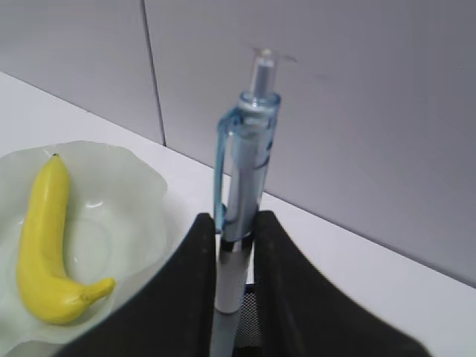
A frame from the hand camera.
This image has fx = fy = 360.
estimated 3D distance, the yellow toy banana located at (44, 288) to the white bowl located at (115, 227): 101 mm
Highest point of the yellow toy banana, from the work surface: 47 mm
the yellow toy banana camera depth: 268 mm
